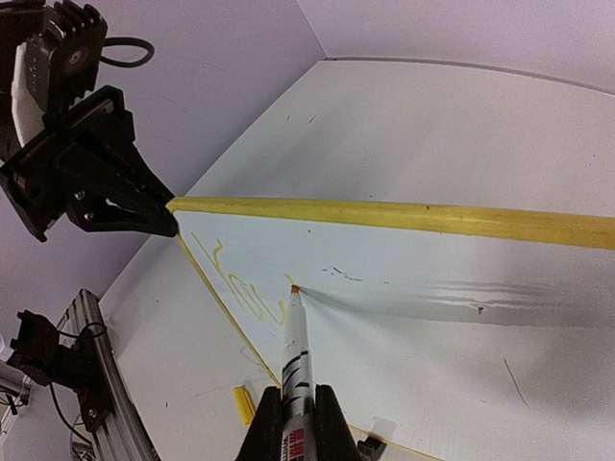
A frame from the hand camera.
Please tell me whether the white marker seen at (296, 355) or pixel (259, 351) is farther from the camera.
pixel (259, 351)
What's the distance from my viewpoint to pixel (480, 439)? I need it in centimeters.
about 13.6cm
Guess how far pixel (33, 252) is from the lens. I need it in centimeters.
about 47.4cm
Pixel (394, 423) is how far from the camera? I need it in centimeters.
about 18.3cm
